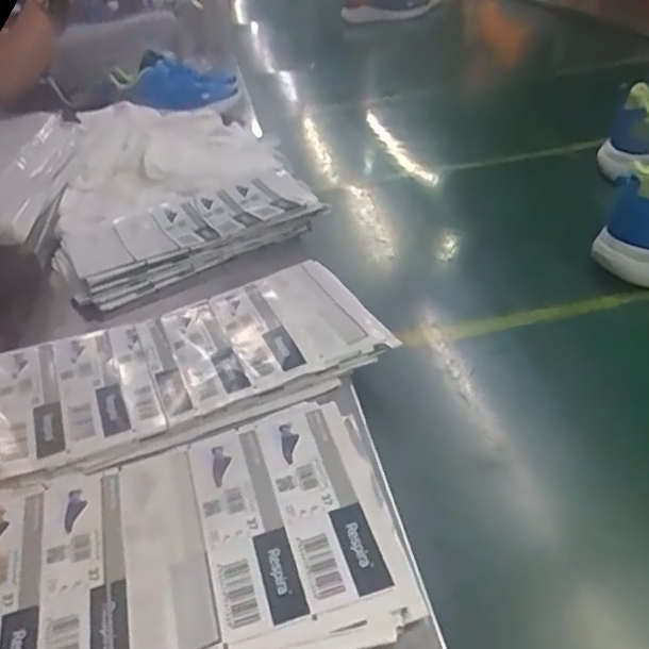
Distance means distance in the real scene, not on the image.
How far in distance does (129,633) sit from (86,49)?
105.7 centimetres

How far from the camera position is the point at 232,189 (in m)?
0.752

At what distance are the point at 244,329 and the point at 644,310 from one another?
1.141ft

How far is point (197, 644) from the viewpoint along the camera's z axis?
310 millimetres

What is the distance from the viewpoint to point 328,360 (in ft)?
1.582

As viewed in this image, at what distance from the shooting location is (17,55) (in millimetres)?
1063

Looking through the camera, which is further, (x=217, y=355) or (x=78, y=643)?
(x=217, y=355)

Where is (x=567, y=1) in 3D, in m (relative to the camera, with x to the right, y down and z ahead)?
(0.611, -0.811, 1.656)

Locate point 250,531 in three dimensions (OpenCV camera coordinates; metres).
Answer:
(-0.040, 0.113, 0.359)

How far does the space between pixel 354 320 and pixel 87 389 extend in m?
0.207

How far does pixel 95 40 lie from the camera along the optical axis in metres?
1.109

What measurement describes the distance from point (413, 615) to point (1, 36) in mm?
1064

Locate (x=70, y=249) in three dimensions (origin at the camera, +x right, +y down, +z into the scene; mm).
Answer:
(-265, -78, 690)

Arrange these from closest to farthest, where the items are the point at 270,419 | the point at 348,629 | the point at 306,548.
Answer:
1. the point at 348,629
2. the point at 306,548
3. the point at 270,419

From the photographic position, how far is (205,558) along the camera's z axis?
1.139 feet

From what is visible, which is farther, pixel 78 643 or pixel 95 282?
pixel 95 282

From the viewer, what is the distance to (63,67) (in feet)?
3.727

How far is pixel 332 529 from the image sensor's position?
0.355 meters

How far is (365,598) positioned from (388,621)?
0.016m

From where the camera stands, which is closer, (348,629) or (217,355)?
(348,629)

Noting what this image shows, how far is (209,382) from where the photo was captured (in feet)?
1.575

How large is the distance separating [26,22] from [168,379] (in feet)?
2.688

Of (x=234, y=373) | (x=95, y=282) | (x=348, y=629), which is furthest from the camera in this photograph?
(x=95, y=282)
